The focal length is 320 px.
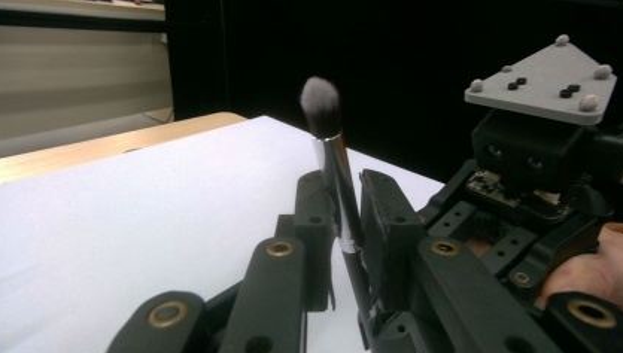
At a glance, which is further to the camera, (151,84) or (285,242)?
(151,84)

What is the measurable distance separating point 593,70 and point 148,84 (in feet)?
6.077

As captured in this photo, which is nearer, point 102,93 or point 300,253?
point 300,253

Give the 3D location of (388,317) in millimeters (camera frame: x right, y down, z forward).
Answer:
(32, 58, 132)

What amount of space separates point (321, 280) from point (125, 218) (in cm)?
29.5

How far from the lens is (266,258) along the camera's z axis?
2.61 inches

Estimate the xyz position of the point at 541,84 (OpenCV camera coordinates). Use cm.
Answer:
(10.6, -4.3, 14.7)

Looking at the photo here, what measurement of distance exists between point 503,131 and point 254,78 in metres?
1.298

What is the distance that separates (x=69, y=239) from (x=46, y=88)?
138.0 cm

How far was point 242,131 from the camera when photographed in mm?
550

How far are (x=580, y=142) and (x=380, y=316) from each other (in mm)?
112

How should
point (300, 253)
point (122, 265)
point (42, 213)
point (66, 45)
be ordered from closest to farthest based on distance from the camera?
point (300, 253) → point (122, 265) → point (42, 213) → point (66, 45)

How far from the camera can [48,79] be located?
1279 millimetres

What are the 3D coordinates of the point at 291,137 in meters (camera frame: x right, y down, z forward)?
(-0.035, -0.067, 0.559)

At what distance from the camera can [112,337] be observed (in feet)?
0.684

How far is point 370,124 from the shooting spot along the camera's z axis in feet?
3.478

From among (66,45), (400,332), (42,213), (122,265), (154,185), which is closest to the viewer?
(400,332)

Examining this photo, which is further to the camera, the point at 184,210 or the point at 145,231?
the point at 184,210

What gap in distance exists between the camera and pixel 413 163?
1.002m

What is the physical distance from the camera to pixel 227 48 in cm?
139.3

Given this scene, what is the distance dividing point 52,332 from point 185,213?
0.145 metres

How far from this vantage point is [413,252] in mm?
71

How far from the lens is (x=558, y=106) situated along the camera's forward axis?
0.130 metres
